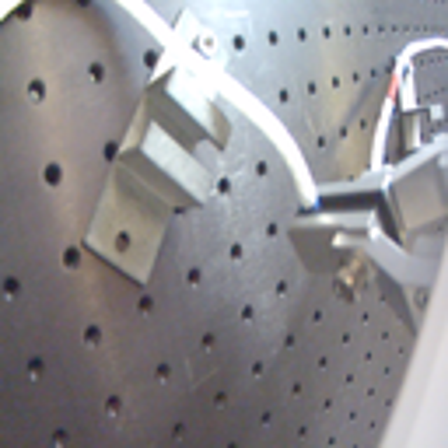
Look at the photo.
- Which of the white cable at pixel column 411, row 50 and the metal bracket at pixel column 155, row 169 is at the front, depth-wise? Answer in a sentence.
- The nearer one is the metal bracket.
